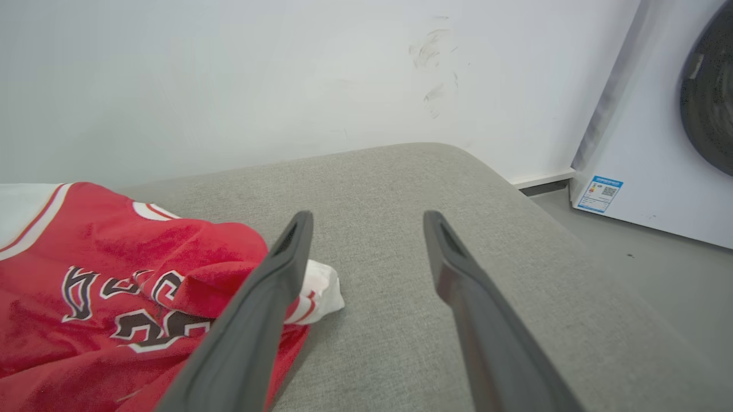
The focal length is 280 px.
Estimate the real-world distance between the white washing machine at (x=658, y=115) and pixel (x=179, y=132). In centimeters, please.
~102 cm.

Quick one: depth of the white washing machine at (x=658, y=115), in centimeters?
~61 cm.

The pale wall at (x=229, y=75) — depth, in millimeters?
~483 mm.

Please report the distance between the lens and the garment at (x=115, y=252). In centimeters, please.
~22 cm.

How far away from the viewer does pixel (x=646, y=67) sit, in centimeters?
~57 cm.

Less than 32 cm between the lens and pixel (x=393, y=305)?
Yep.

